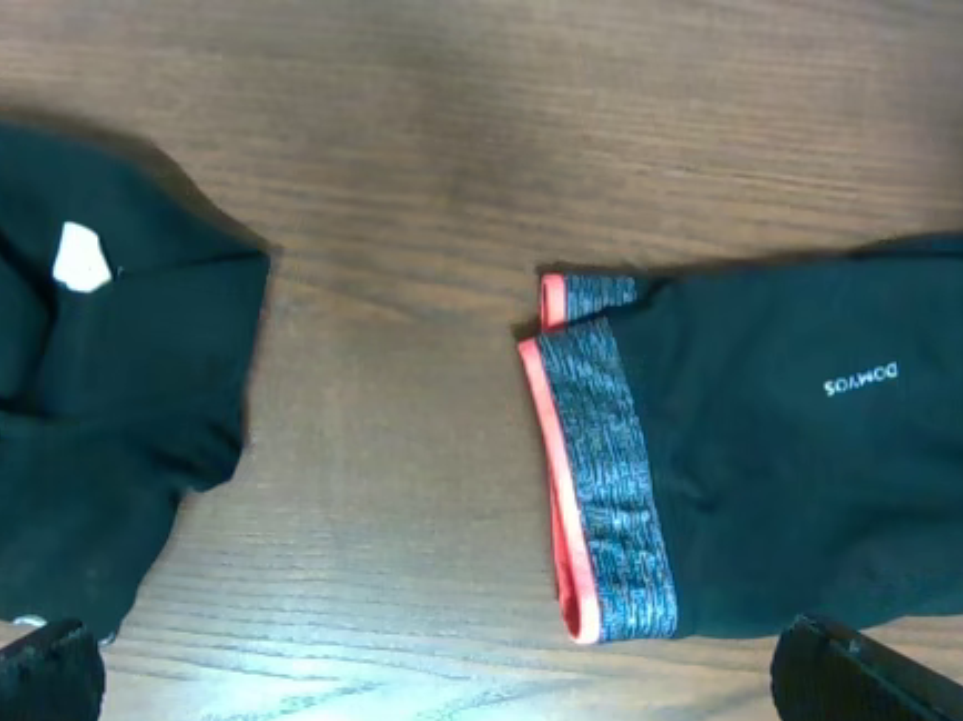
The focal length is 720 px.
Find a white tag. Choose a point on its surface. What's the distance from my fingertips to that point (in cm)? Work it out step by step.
Where the fingertips would meet: pixel (432, 654), depth: about 9.5 cm
White tag: pixel (83, 273), depth: about 33.7 cm
Forward = object depth - fingertip depth = 33.7 - 9.5 = 24.2 cm
Right of the fingertips: about -16.7 cm
Down from the fingertips: about -9.3 cm
Total distance = sqrt(forward^2 + right^2 + down^2) = sqrt(24.2^2 + (-16.7)^2 + (-9.3)^2) = 30.8 cm
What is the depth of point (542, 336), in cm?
35.7
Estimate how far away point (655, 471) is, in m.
0.336
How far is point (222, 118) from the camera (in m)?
0.380
